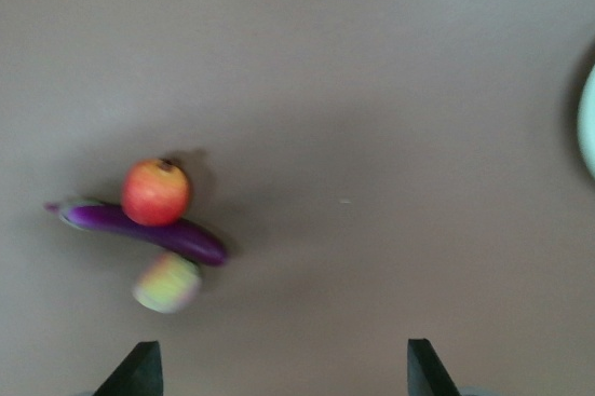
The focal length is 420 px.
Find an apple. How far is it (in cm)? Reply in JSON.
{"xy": [154, 187], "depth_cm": 47.7}
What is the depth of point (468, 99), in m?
0.445
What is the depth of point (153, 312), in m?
0.608
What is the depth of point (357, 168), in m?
0.491
